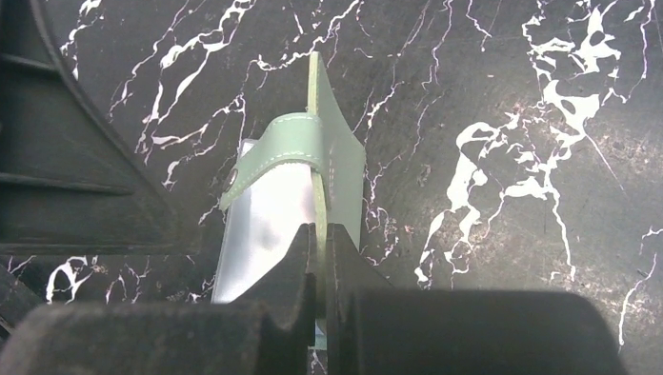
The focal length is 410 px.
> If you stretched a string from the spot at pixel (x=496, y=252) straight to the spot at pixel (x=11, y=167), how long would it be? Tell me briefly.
Looks like 20.4 cm.
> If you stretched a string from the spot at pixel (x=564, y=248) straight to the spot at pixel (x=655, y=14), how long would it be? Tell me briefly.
Looks like 13.6 cm.
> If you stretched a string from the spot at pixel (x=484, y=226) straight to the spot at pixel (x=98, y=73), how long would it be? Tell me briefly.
Looks like 29.3 cm.
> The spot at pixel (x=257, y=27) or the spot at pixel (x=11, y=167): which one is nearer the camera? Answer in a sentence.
The spot at pixel (x=11, y=167) is closer.
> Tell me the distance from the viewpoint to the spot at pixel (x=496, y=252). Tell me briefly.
Approximately 20.5 cm.
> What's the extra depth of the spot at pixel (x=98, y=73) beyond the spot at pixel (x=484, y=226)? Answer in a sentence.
The gap is 9.9 cm.
